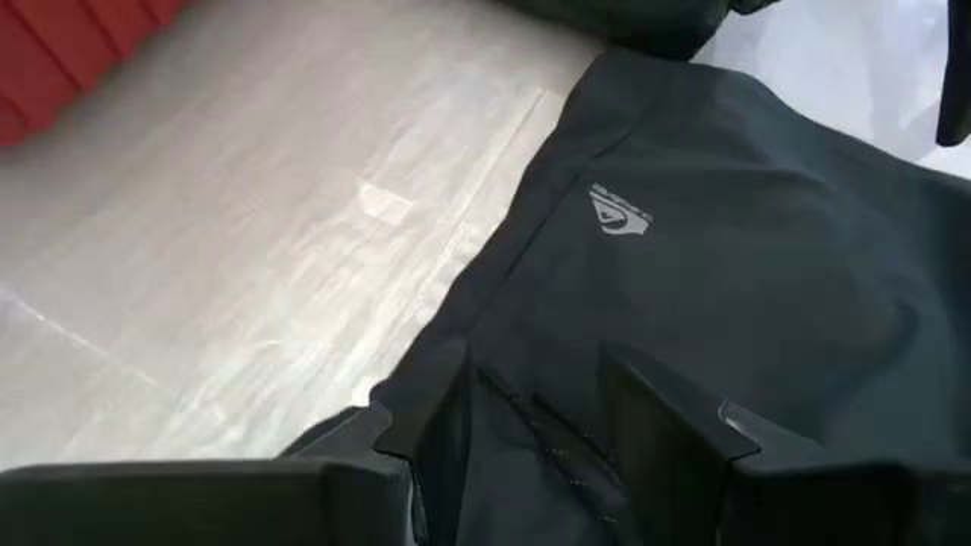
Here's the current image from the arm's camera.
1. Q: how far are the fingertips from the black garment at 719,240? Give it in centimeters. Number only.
21.5
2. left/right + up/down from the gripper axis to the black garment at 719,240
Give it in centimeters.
right by 12.2 / down by 2.1
